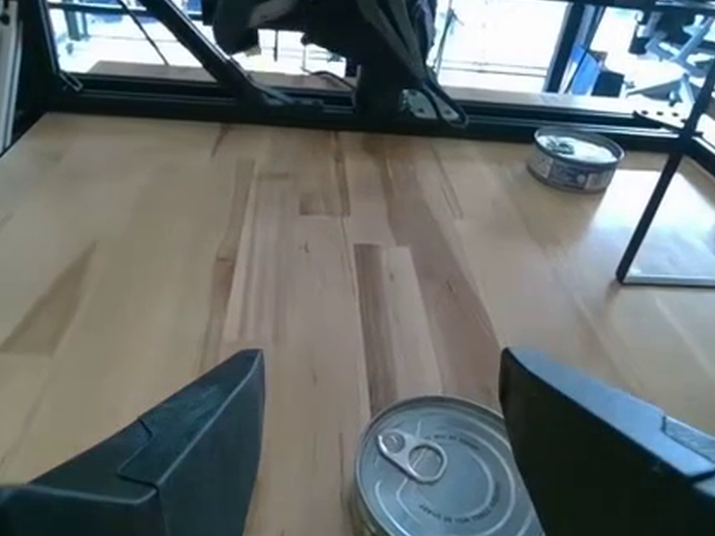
The TCP must translate sideways to align with the tin at pixel (x=446, y=480), by 1.4 inches right.
In the pointing direction, the distance still to close between the jaws and the tin at pixel (x=446, y=480) is 4.0 inches.
To line the gripper up with the tin at pixel (x=446, y=480) in its own frame, it must move 4.4 inches down.
